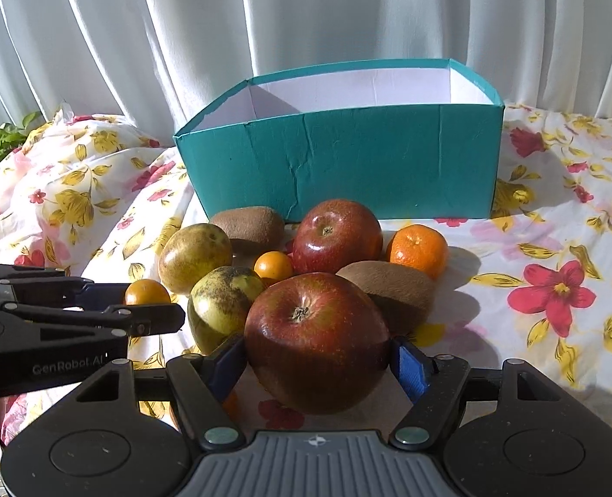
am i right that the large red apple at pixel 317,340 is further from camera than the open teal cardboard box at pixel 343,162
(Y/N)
N.
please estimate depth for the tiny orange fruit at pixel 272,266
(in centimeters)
23.8 centimeters.
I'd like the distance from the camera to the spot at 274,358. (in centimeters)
11.8 centimeters.
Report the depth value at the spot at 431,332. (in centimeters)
19.8 centimeters.
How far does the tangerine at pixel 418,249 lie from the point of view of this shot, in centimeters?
21.1 centimeters.
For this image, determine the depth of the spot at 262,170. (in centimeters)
27.5 centimeters.
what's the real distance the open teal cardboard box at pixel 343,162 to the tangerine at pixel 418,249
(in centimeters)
9.4 centimeters.
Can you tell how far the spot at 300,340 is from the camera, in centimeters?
11.5 centimeters.
